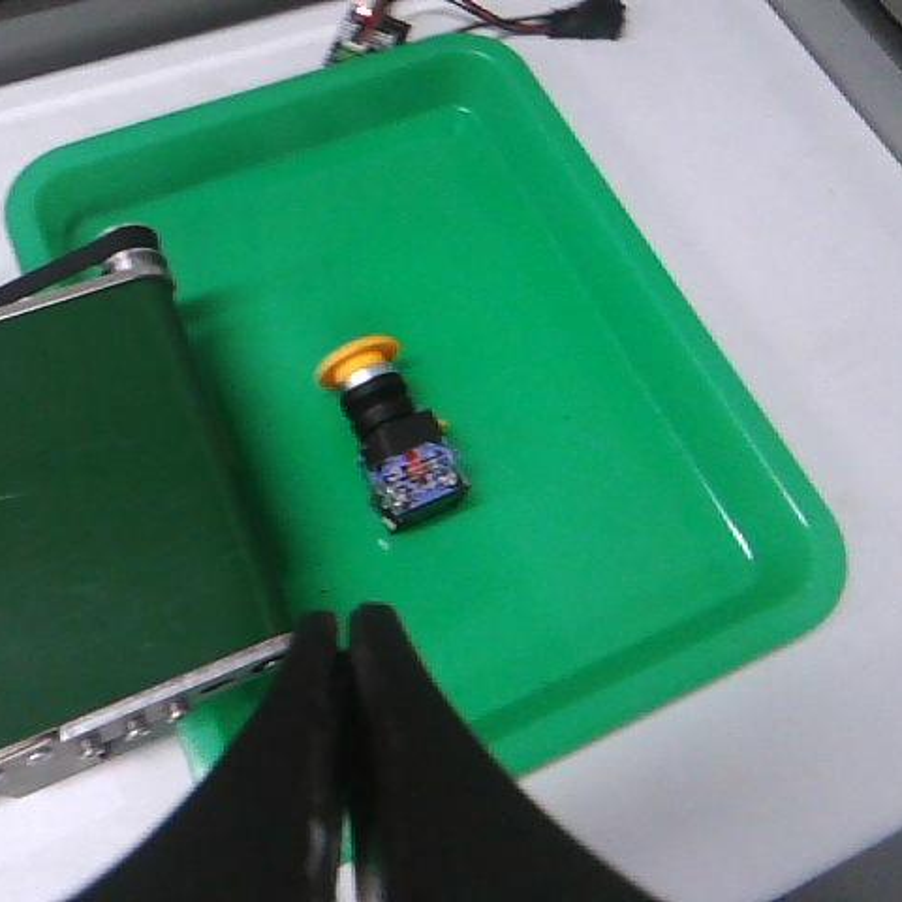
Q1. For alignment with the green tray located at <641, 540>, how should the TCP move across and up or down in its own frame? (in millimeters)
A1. 118 mm right, 107 mm down

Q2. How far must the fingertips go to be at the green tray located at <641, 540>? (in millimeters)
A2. ~293 mm

